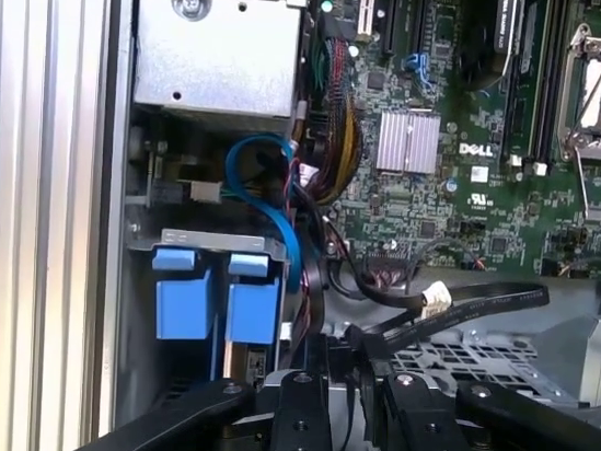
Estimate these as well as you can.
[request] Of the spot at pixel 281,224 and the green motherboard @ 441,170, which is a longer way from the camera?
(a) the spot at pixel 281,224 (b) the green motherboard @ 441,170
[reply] b
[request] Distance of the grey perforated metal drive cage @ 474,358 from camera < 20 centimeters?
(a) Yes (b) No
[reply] b
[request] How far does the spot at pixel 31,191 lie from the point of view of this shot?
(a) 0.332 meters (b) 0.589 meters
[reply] a
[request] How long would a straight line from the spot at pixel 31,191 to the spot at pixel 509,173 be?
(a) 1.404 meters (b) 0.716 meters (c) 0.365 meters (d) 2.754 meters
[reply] c
